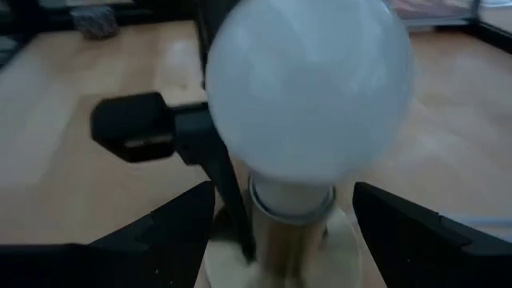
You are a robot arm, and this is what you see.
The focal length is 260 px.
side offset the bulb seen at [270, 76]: 0.7 centimeters to the left
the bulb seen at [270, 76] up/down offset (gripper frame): 4.9 centimeters up
